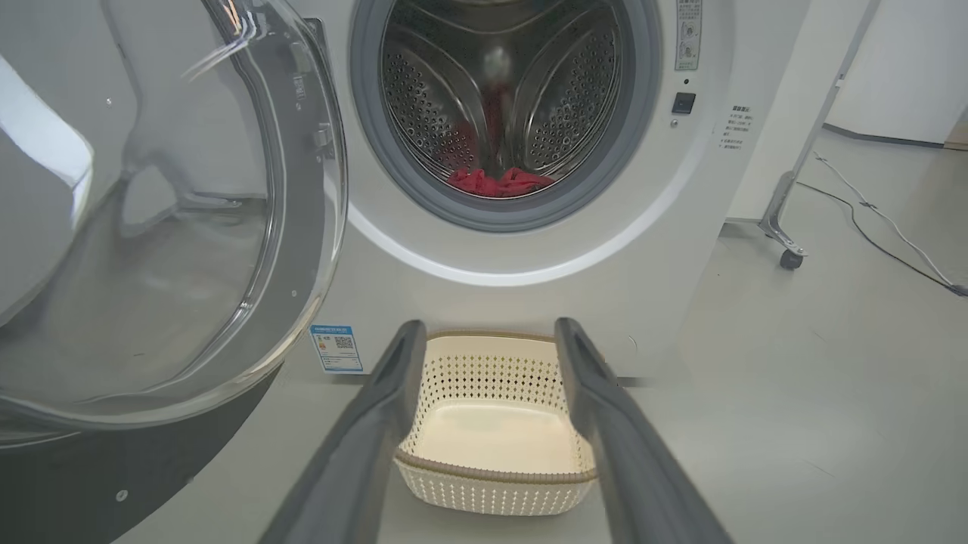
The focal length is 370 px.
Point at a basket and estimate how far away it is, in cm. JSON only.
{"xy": [495, 458], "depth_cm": 50.5}
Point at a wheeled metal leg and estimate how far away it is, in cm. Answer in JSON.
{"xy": [795, 254], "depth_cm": 99.6}
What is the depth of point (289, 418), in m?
0.502
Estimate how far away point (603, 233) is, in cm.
46.4
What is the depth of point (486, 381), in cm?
57.6
